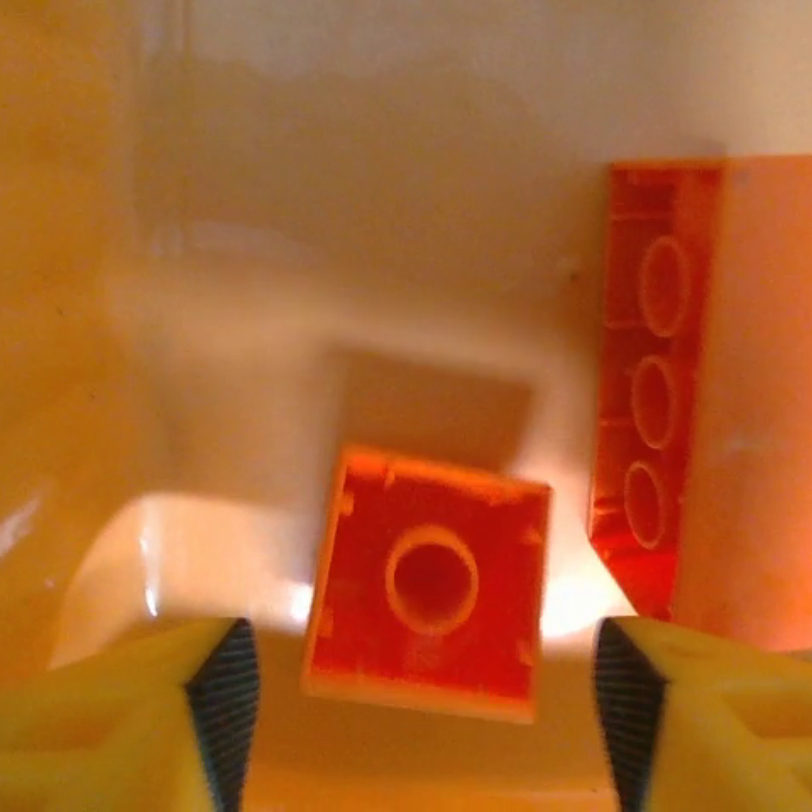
Project the centers of the small orange brick at [430, 584] and the longer orange brick at [746, 449] onto the image's horizontal axis. Which end of the resulting interval, left or right, comes from the small orange brick at [430, 584]? -> left
To touch the small orange brick at [430, 584] and then the longer orange brick at [746, 449], should the gripper travel to the left or right? -> right
